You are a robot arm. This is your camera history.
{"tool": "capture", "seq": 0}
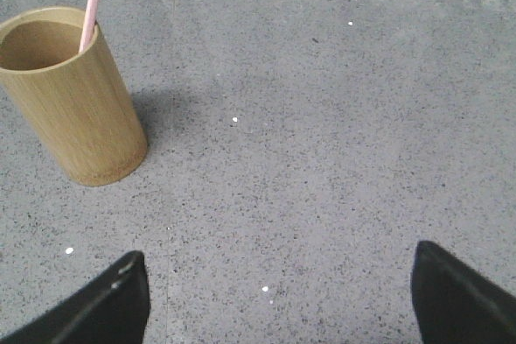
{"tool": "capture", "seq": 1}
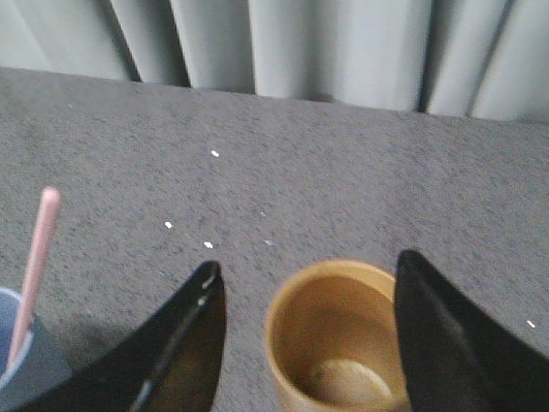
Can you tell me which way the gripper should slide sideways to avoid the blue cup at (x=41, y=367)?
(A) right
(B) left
(A)
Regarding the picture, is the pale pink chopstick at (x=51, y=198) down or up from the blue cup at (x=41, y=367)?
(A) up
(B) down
(A)
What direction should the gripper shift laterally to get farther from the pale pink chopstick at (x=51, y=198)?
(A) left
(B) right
(B)
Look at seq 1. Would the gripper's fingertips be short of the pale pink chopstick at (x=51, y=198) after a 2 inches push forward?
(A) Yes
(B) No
(A)
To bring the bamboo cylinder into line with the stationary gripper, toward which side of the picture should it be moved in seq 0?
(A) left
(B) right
(B)
